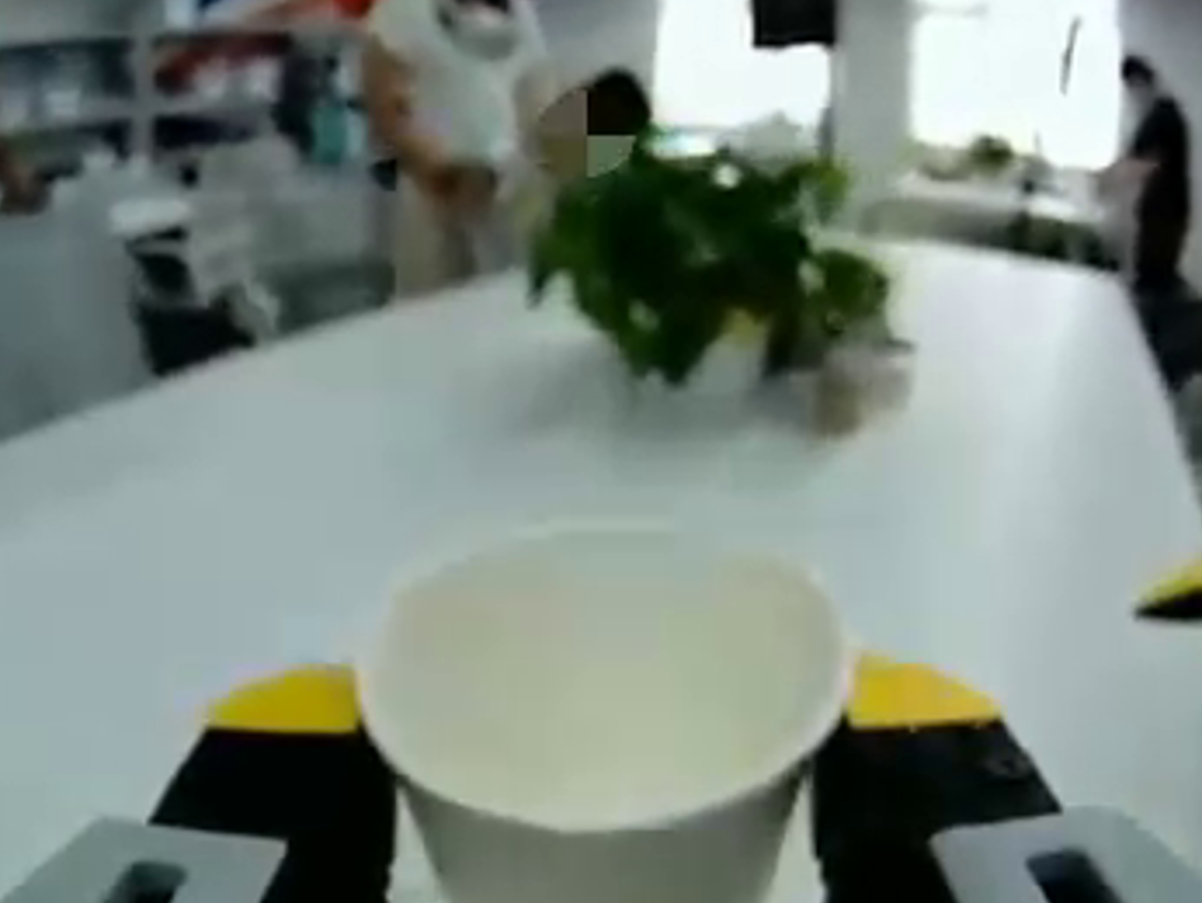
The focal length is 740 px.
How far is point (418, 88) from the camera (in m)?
1.430
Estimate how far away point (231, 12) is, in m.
4.444
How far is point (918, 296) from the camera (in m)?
1.295
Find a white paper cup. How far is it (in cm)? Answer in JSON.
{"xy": [609, 835], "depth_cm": 6.8}
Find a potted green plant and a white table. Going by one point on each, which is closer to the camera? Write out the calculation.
Potted green plant: at (717, 262), depth ≈ 67.2 cm
White table: at (95, 609), depth ≈ 45.5 cm
Depths: 45.5 < 67.2
Answer: white table
